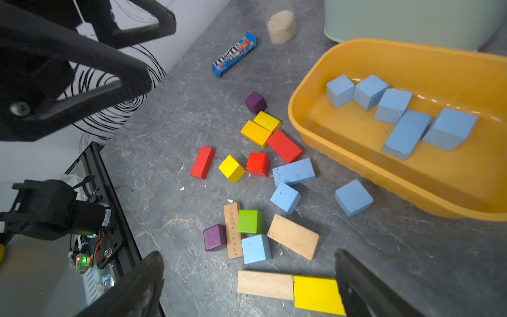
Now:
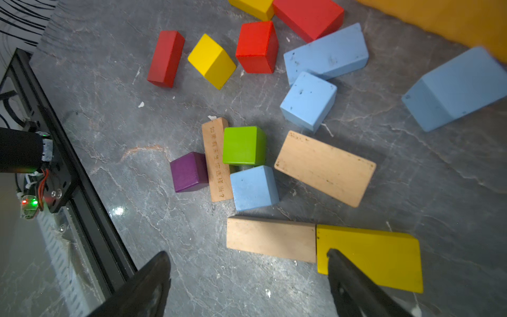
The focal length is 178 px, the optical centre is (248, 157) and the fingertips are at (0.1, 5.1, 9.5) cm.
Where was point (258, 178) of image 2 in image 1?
[258, 242]
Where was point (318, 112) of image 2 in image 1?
[289, 204]
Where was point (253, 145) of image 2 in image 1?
[255, 221]
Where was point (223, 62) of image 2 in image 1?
[238, 170]
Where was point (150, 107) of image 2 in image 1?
[188, 190]
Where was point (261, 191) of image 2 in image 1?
[259, 251]
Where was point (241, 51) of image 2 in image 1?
[249, 167]
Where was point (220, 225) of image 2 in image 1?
[232, 277]
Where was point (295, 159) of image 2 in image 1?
[278, 230]
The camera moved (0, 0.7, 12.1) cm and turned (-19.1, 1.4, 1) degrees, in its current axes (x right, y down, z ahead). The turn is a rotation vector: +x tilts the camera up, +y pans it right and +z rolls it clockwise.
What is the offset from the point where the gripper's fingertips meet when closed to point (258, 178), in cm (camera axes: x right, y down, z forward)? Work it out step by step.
In image 1: (258, 242)
Lens distortion: small
Without the rotation = (258, 242) rotated by (19.1, -1.4, -1) degrees = (254, 177)
Shift in x = 254 - 258 = -4 px, too small to triangulate
Depth by eye ~ 13.7 cm
Right of the camera = (x - centre x) * depth / focal length = (258 - 248) * 13.7 / 178 = 0.8 cm
Down from the camera = (y - centre y) * depth / focal length = (178 - 157) * 13.7 / 178 = 1.6 cm
Offset = (right, down, depth) - fingertips = (0.8, 1.6, 13.7) - (0.1, 5.1, 9.5) = (0.7, -3.5, 4.2) cm
Would closing now pinch that exact spot? no
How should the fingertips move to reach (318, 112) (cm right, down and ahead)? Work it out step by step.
In image 1: (289, 204)
Lens distortion: small
Without the rotation = (289, 204) rotated by (19.1, -1.4, -1) degrees = (284, 143)
Shift in x = 284 - 318 = -34 px
Pixels from centre = 284 - 248 = 36 px
Depth = (focal length * move right - pixels from centre * move ahead) / shift = (178 * 0 - 36 * 12.1) / (-34) = (0 - 435.6) / (-34) = -435.6 / (-34) = 12.8 cm
Right of the camera ~ 5.1 cm
Down from the camera ~ -3.0 cm
Offset = (right, down, depth) - fingertips = (5.1, -3.0, 12.8) - (0.1, 5.1, 9.5) = (5.0, -8.1, 3.3) cm
Would closing now pinch that exact spot? no
